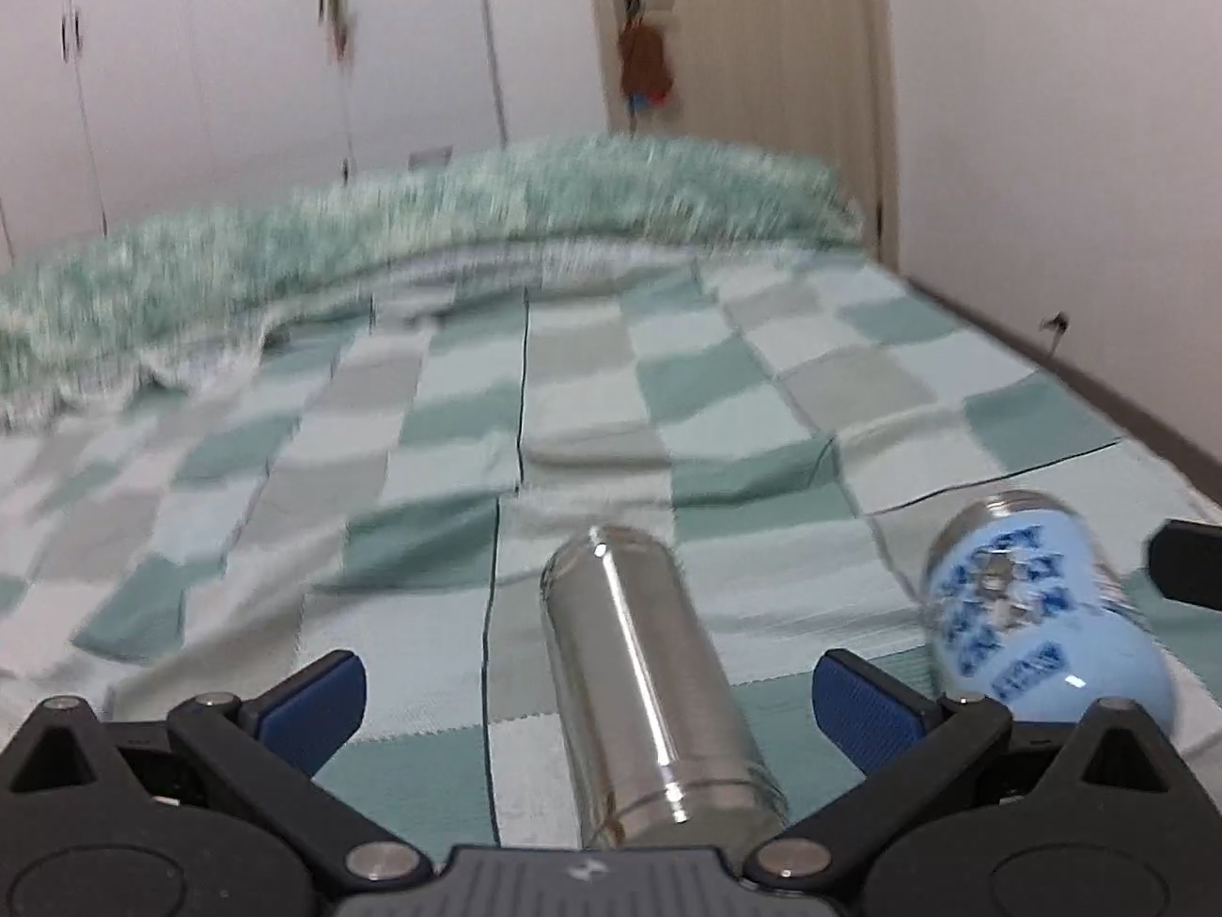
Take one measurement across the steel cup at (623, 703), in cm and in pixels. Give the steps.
Real size ≈ 6.0 cm
Edge pixels: (559, 716), (729, 684)
Size in pixels = √((729 - 559)² + (716 - 684)²) = 173 px
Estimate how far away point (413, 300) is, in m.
0.783
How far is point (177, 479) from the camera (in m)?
0.514
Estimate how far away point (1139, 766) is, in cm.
6.8
